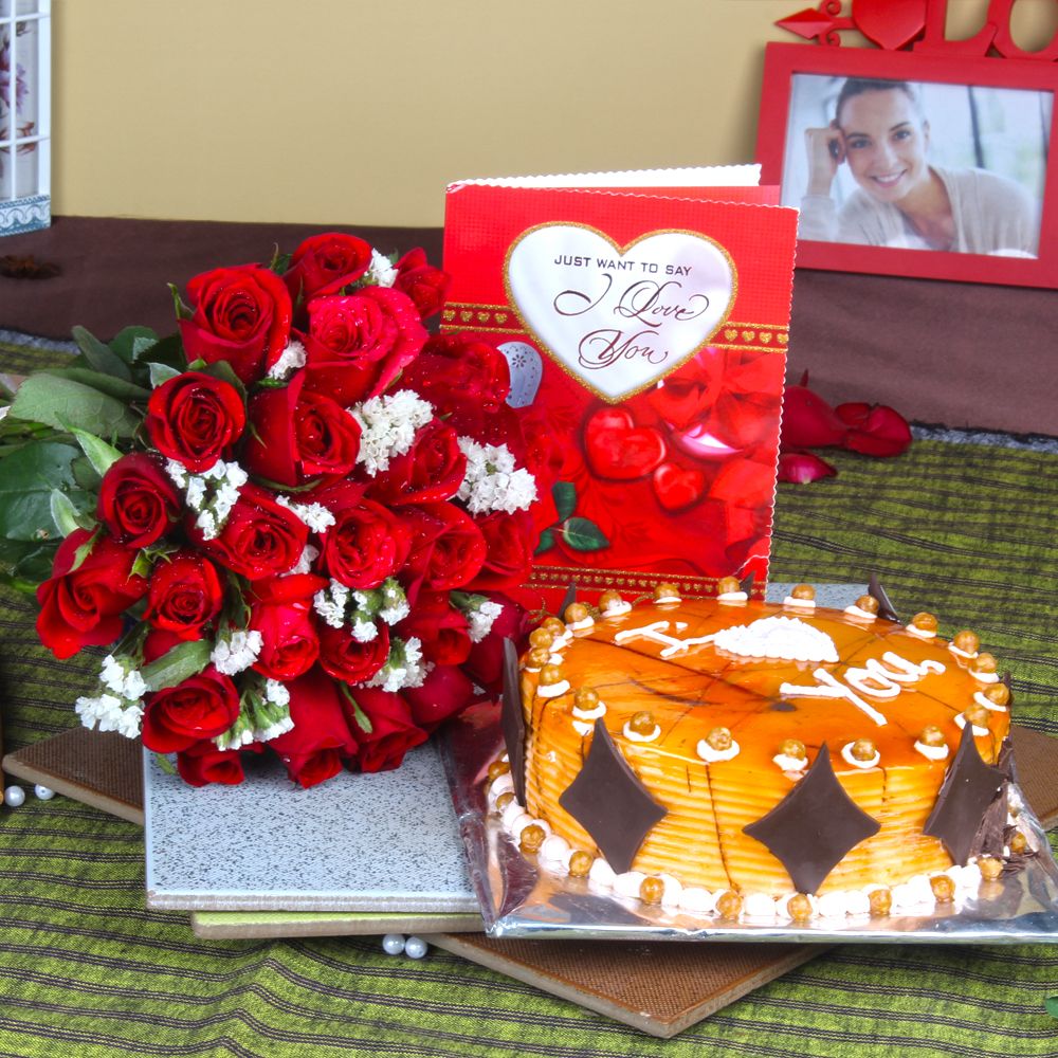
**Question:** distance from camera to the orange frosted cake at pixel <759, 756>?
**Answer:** 79.2 cm

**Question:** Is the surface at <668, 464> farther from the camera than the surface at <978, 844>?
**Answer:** Yes

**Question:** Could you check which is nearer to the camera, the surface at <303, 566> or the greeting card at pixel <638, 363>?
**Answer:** The surface at <303, 566>

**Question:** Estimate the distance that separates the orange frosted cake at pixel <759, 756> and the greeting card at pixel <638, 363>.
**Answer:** 24.1 cm

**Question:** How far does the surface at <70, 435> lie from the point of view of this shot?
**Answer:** 85.4 cm

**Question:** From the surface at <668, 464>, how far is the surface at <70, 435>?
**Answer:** 26.6 cm

